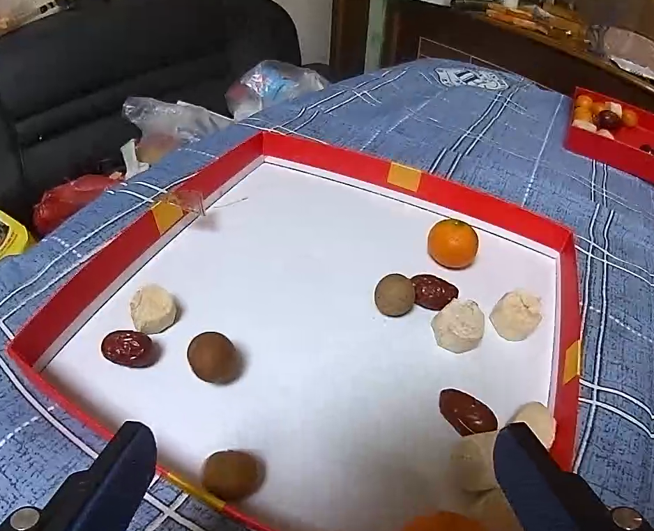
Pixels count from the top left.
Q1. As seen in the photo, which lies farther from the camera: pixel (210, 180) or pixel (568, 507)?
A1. pixel (210, 180)

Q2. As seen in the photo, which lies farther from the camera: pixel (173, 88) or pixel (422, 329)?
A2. pixel (173, 88)

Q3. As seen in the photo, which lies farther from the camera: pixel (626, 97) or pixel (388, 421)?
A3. pixel (626, 97)

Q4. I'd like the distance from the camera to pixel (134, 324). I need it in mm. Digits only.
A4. 213

